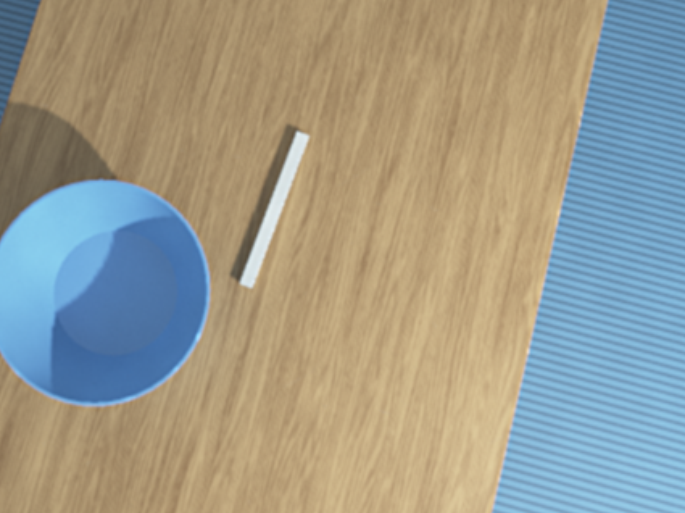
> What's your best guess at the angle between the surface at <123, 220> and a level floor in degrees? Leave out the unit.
59
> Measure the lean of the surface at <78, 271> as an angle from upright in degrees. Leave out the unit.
90
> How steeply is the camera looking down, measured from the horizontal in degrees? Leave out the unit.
85
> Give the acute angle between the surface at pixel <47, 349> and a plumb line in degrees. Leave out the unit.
29
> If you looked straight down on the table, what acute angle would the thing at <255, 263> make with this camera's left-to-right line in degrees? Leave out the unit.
70
